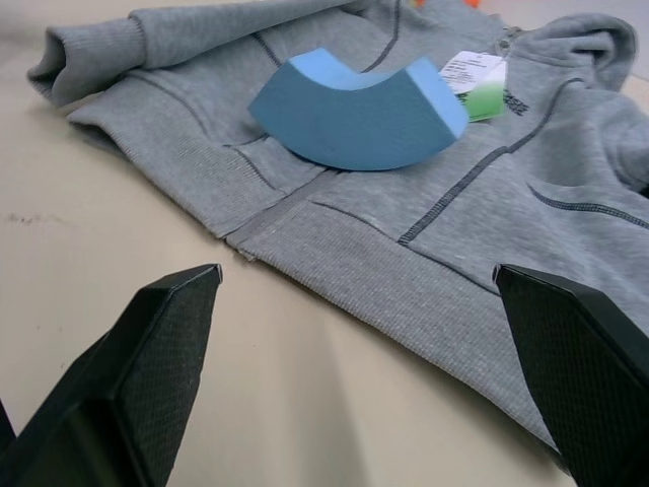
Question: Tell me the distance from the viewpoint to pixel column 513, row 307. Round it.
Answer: ~0.09m

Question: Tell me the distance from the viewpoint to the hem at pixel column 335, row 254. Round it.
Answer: ~0.19m

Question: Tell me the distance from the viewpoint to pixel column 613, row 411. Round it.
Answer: ~0.06m

